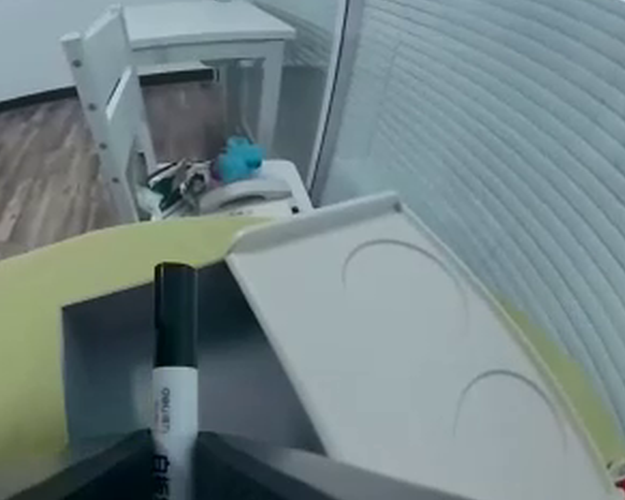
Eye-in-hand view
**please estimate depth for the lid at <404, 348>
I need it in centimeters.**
18.2

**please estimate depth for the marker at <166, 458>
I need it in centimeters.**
9.1

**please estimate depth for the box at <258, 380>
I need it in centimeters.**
21.5

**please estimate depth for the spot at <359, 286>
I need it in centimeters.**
20.3

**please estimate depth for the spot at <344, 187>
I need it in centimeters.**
95.7

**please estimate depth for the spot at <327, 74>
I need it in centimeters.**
85.4

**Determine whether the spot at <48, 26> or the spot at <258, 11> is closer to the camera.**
spot at <258, 11>

